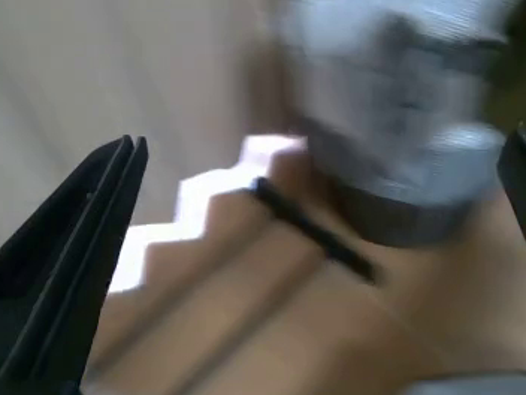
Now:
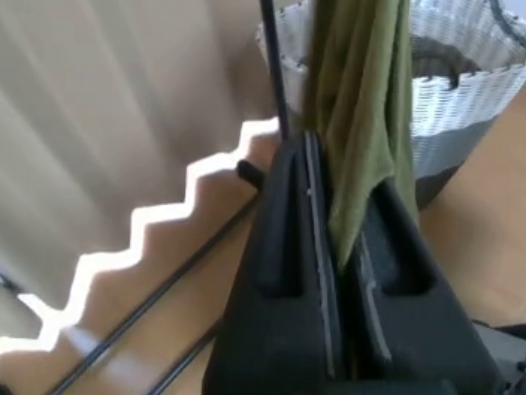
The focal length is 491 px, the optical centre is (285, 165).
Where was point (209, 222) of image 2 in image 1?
[224, 241]
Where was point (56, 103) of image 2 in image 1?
[47, 95]
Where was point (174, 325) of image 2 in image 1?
[172, 361]
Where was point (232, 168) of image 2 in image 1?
[249, 187]
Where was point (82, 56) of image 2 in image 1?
[80, 40]
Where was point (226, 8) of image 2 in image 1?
[247, 2]
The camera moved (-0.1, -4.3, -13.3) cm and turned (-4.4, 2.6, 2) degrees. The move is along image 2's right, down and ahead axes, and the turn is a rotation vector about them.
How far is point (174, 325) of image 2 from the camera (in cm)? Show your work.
In image 1: (172, 361)
Lens distortion: small
With the camera's turn undone = (172, 361) rotated by (4.4, -2.6, -2) degrees = (158, 324)
Disparity in x = 158 - 174 = -16 px
Pixels from centre = 158 - 285 = -127 px
Depth = (focal length * move right - pixels from centre * move ahead) / disparity = (491 * (-0.1) - (-127) * (-13.3)) / (-16) = (-49.1 - 1689.1) / (-16) = -1738.2 / (-16) = 108.6 cm
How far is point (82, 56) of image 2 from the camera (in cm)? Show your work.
In image 1: (80, 40)
Lens distortion: small
With the camera's turn undone = (80, 40) rotated by (4.4, -2.6, -2) degrees = (43, 4)
Disparity in y = 4 - 56 = -52 px
Pixels from centre = 4 - 165 = -161 px
Depth = (focal length * move down - pixels from centre * move ahead) / disparity = (491 * (-4.3) - (-161) * (-13.3)) / (-52) = (-2111.3 - 2141.3) / (-52) = -4252.6 / (-52) = 81.8 cm
